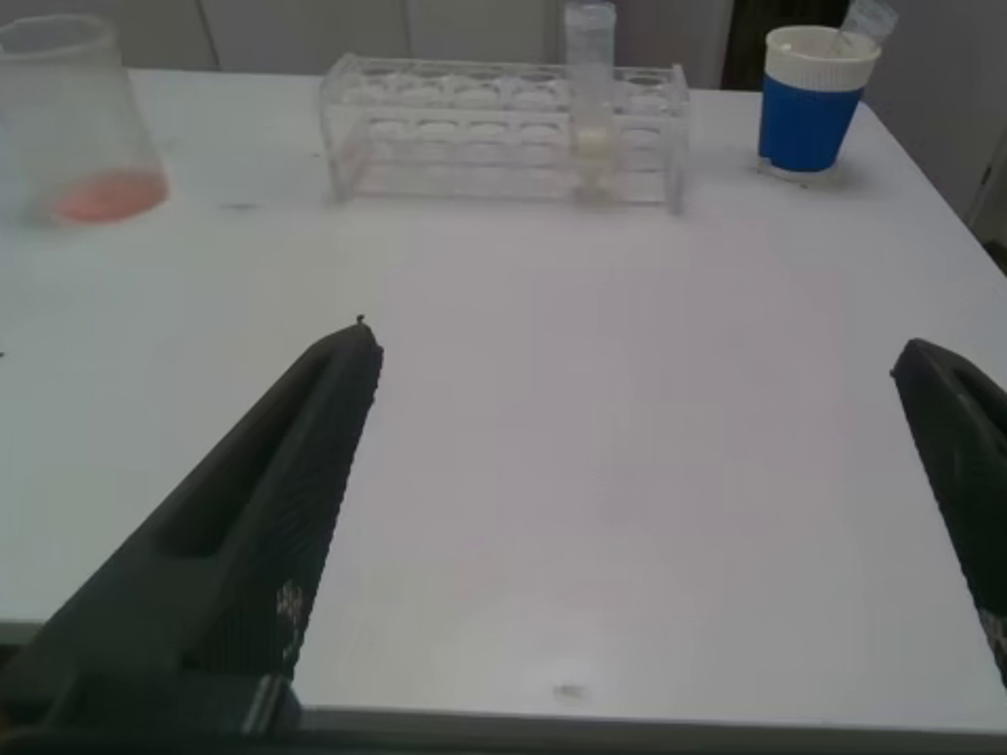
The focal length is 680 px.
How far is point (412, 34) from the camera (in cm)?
126.7
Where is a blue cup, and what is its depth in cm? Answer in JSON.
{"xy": [821, 59], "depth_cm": 44.2}
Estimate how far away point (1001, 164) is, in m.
1.462
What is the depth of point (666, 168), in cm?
46.8
